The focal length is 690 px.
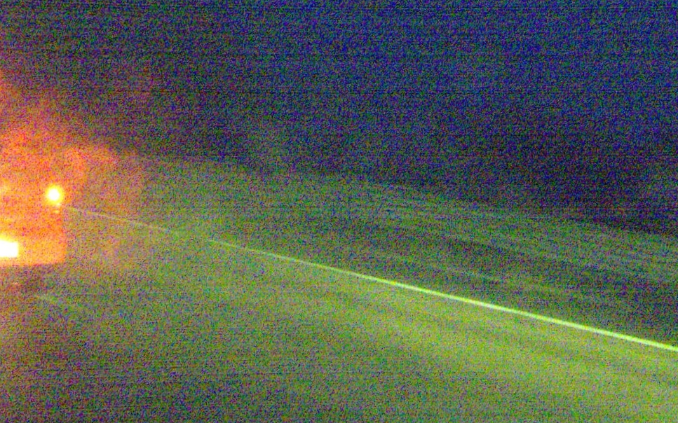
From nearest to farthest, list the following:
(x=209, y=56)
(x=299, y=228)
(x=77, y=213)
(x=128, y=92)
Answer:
1. (x=77, y=213)
2. (x=299, y=228)
3. (x=128, y=92)
4. (x=209, y=56)

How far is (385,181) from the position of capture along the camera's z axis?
1638cm

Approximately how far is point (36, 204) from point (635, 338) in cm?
670

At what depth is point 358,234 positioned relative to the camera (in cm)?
1507

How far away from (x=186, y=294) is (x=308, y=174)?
989cm

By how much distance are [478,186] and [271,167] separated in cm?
550

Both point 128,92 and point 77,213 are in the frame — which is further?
point 128,92

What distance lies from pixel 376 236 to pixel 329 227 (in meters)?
2.93

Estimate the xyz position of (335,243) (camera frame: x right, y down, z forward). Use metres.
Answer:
(-0.03, 0.66, 15.14)

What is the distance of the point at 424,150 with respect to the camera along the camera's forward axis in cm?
3686

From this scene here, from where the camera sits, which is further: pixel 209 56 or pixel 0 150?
pixel 209 56

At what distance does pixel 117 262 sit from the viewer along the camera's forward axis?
5748mm

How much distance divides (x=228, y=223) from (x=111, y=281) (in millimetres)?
11556

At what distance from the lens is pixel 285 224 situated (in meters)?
16.5

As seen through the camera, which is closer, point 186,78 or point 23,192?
point 23,192

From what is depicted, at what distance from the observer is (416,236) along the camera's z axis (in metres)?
14.4

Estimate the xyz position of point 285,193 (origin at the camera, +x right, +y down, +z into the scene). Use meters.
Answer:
(-1.19, -0.40, 16.48)

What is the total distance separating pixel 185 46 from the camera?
36.9 m

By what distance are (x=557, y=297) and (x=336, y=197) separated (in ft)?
18.8

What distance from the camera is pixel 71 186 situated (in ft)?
19.5

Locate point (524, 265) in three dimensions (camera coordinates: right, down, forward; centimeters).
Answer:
(345, 98, 1254)

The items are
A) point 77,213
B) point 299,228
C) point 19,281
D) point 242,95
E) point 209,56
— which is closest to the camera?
point 19,281

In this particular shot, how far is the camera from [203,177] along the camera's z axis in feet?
60.2
